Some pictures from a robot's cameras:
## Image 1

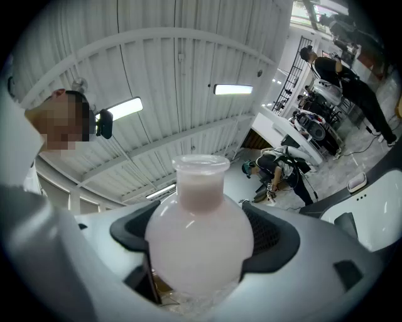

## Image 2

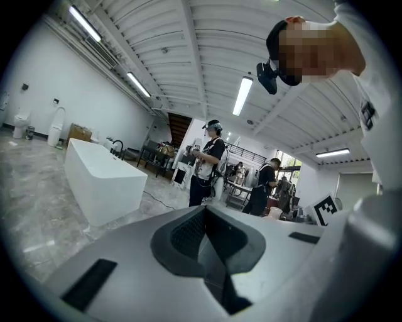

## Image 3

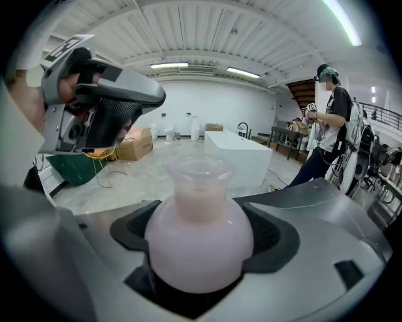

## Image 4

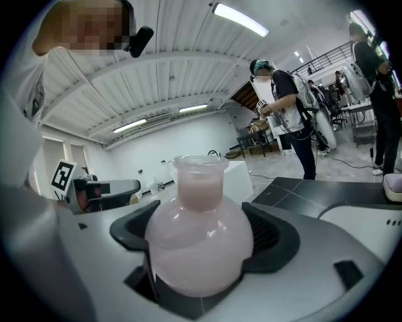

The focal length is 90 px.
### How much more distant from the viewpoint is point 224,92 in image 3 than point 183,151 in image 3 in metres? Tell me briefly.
Around 0.96m, I think.

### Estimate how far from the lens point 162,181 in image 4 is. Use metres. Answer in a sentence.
That's 4.03m.

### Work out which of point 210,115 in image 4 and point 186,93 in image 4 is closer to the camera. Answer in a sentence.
It looks like point 186,93 in image 4 is nearer.

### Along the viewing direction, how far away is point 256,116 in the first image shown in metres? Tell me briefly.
2.97m, roughly.

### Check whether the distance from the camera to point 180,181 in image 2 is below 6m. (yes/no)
yes

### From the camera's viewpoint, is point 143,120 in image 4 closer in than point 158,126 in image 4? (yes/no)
yes

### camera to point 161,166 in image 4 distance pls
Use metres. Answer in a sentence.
I'd say 4.03m.

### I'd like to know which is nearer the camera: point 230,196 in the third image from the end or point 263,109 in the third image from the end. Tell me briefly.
Point 263,109 in the third image from the end.

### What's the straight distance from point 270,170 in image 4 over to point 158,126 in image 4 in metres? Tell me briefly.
Looks like 4.08m.

